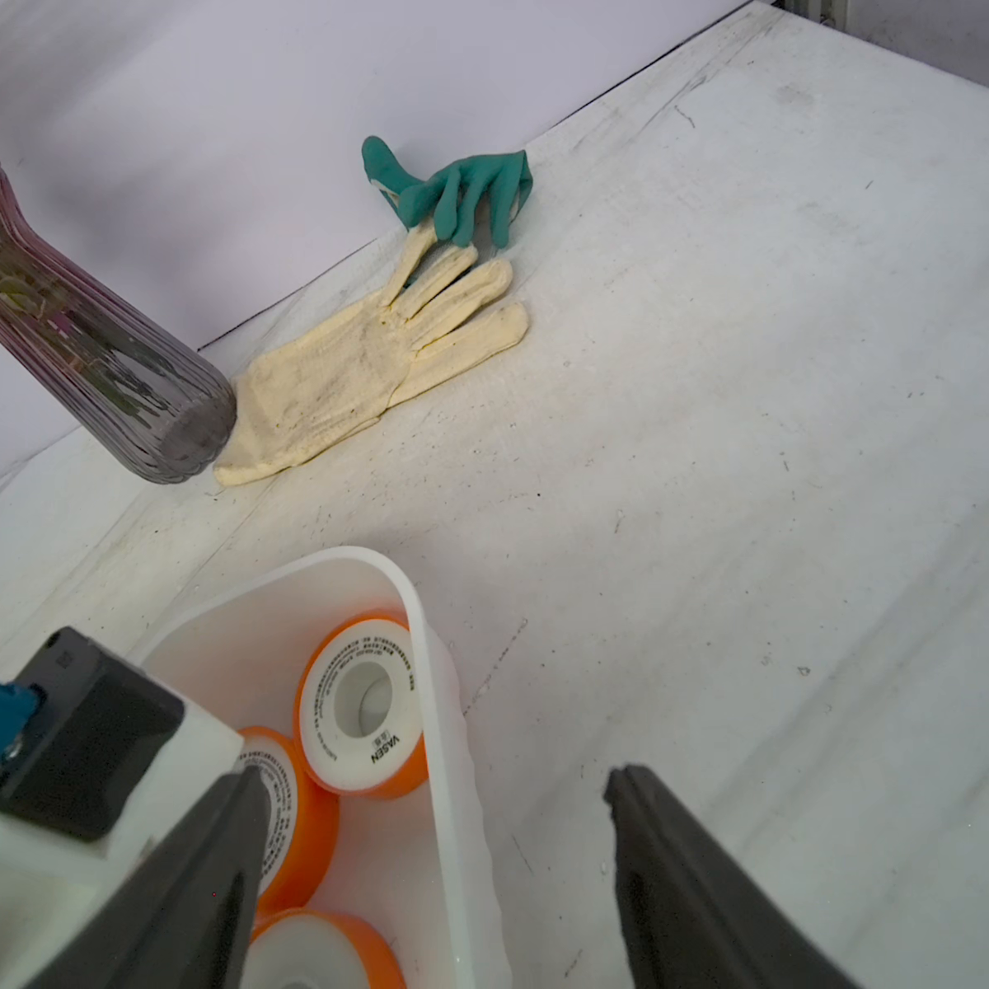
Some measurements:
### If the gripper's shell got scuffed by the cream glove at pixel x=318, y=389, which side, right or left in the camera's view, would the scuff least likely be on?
Right.

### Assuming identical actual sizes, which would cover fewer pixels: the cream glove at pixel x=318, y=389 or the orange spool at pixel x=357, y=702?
The cream glove.

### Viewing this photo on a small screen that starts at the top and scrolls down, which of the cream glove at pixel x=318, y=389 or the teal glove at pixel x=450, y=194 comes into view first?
The teal glove.

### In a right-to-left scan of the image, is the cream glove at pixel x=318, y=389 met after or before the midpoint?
After.

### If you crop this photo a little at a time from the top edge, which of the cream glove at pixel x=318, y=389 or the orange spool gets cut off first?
The cream glove.

